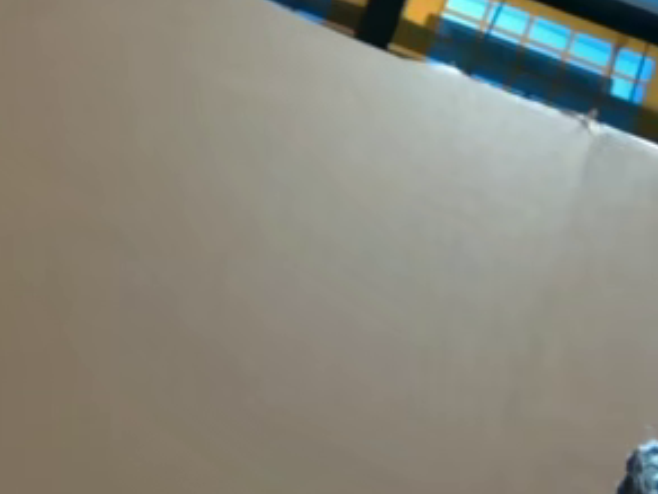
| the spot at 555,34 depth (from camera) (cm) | 292.3 |
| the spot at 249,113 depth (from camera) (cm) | 73.2 |
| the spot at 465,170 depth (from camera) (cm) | 74.0 |
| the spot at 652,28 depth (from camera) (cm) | 293.4 |
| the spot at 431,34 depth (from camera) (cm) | 288.4 |
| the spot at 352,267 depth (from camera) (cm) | 70.4 |
